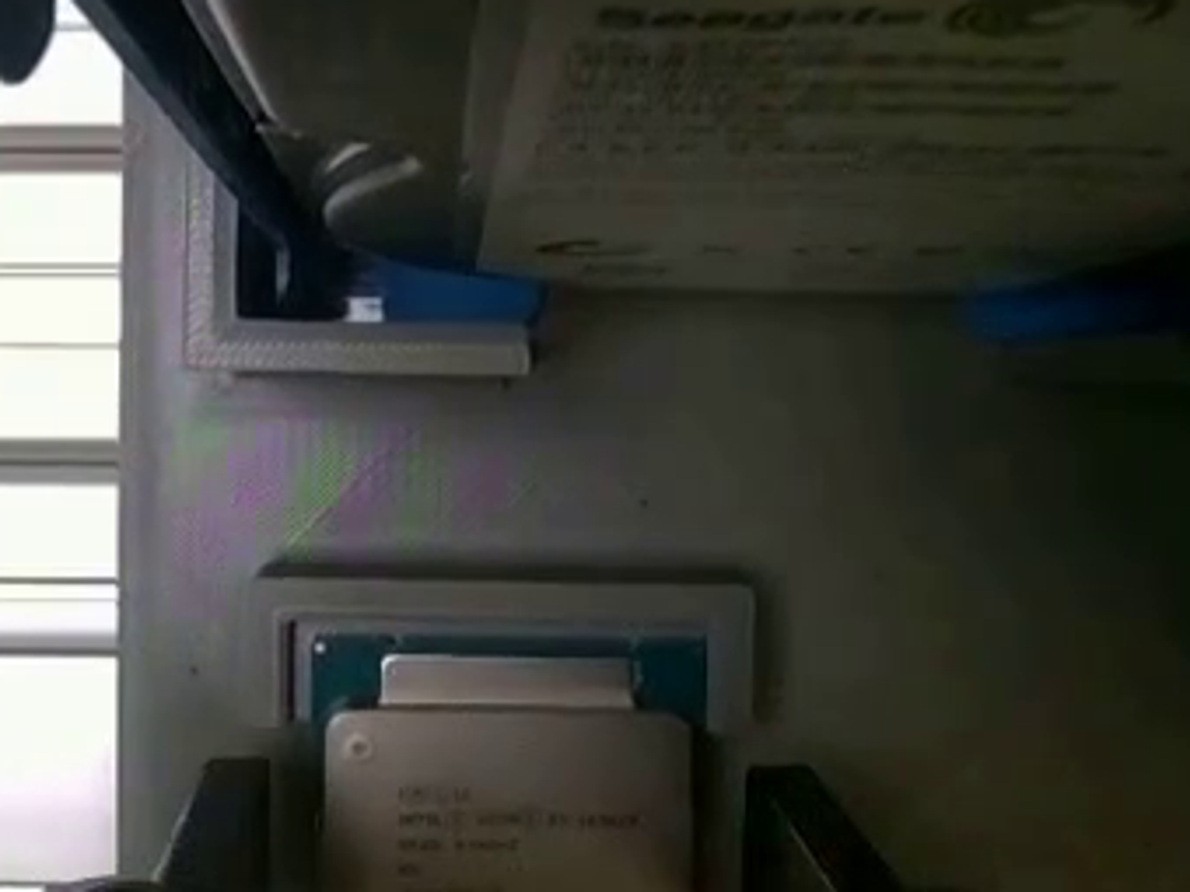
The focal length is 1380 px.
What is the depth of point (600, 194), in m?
0.096
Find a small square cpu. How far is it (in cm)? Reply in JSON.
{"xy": [509, 795], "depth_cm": 15.5}
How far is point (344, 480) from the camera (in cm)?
16.7
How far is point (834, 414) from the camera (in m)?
0.166
